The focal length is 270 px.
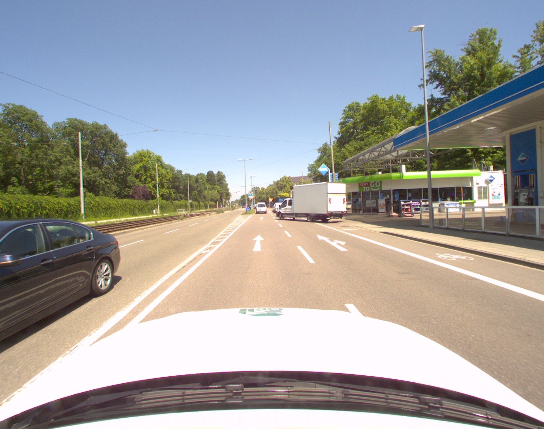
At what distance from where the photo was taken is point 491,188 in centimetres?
2719

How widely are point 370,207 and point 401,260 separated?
2558cm

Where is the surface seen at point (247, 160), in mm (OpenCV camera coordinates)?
(-4089, -8521, 43305)

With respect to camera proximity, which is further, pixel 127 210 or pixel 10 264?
pixel 127 210

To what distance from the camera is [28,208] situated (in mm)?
23581

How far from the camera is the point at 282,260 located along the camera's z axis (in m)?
7.65

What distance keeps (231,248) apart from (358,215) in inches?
827

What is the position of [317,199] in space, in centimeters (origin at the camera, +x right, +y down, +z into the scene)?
(377, -123, 2339)

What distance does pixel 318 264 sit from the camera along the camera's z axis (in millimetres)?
7058

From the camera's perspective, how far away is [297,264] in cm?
694

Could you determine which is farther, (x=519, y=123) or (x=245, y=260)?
(x=519, y=123)

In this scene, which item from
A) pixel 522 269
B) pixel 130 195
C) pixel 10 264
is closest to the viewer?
pixel 10 264

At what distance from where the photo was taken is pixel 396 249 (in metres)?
9.42

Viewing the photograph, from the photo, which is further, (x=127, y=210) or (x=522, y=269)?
(x=127, y=210)

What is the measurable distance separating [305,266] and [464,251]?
546cm

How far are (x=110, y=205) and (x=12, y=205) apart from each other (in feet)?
50.5

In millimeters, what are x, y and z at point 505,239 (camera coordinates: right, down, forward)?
(7916, 817, 9867)

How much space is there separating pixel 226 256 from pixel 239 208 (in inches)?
1380

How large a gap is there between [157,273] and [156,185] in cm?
5426

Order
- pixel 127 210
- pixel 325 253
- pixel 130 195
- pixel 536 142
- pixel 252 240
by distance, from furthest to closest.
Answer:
pixel 130 195 → pixel 127 210 → pixel 536 142 → pixel 252 240 → pixel 325 253

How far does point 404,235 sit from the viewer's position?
12.5m

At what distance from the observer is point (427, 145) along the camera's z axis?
678 inches

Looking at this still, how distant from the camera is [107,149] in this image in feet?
149
